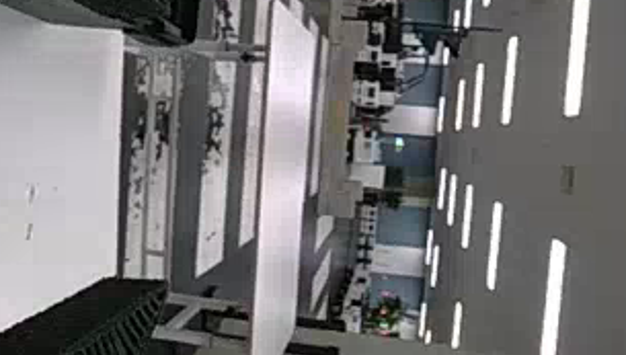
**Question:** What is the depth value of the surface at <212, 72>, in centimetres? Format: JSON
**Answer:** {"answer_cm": 263.0}

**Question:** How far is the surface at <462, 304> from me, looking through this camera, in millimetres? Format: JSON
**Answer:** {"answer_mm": 8514}

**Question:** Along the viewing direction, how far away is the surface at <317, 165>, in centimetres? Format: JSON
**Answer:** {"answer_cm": 662.6}

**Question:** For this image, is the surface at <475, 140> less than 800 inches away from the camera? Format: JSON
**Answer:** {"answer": true}

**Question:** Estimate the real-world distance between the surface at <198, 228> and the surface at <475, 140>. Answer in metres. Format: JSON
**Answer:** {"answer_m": 7.076}

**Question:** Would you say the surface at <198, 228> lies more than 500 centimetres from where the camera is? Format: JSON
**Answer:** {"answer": false}

